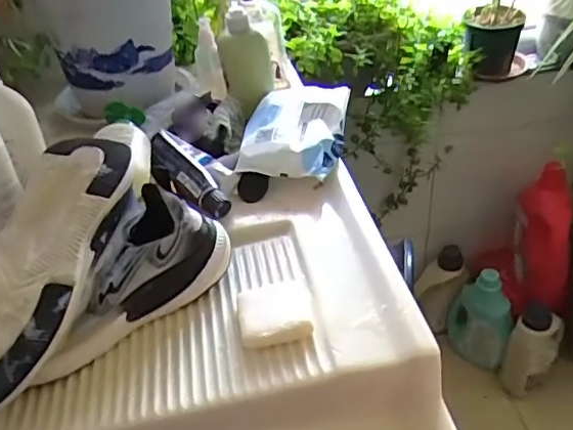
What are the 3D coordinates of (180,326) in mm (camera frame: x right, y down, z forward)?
(-98, 103, 534)

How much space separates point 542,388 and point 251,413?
1.310m

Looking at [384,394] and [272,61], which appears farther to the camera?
[272,61]

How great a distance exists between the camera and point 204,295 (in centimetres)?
55.6

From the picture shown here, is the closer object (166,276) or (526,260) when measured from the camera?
(166,276)

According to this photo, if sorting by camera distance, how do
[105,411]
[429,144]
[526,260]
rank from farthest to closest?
[526,260]
[429,144]
[105,411]

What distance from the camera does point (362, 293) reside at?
532mm

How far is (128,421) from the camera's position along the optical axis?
457mm

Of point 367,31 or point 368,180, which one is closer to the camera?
point 367,31

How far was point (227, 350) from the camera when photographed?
500 millimetres

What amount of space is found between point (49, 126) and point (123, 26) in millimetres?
191

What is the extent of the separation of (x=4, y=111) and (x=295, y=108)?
337mm

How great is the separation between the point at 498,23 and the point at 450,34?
0.510 feet

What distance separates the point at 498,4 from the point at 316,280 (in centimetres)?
107.4

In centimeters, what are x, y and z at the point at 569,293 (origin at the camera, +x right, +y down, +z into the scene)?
(76.8, 21.3, 156.5)

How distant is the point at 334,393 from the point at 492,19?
3.888 feet

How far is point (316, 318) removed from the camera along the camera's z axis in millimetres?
503

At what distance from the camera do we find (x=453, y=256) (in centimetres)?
164.8

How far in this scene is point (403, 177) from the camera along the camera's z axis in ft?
4.844

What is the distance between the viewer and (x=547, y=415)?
1499mm

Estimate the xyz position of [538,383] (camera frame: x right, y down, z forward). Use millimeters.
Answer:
(668, 446, 1526)

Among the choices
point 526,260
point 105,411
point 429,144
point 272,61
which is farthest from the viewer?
point 526,260

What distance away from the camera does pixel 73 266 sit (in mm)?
463
